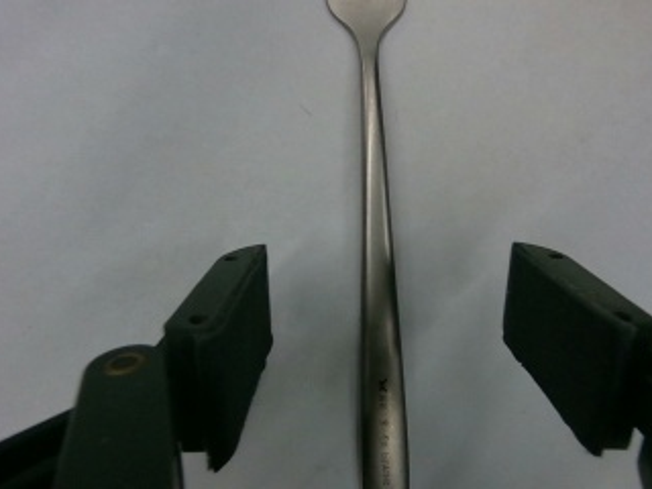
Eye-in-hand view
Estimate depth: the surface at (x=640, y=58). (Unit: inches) The estimated depth of the surface at (x=640, y=58) from the camera is 4.8 inches.
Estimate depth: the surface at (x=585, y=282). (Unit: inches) The estimated depth of the surface at (x=585, y=282) from the camera is 3.0 inches.
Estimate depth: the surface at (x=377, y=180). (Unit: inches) The estimated depth of the surface at (x=377, y=180) from the camera is 4.8 inches.
